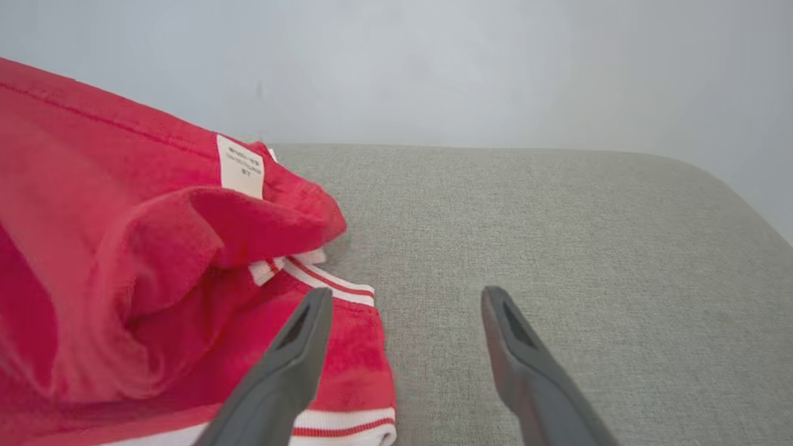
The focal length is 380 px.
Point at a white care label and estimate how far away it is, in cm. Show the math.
Location: (244, 172)
Opposite edges: (221, 168), (263, 164)
Span in pixels = sqrt((263 - 221)**2 + (168 - 164)**2) = 42 px
Physical span ~ 2.5 cm
Distance from the camera = focal length * physical span / span in pixels = 380 * 2.5 / 42 = 22.6 cm
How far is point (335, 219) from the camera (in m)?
0.233
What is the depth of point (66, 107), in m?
0.190
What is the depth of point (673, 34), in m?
0.450
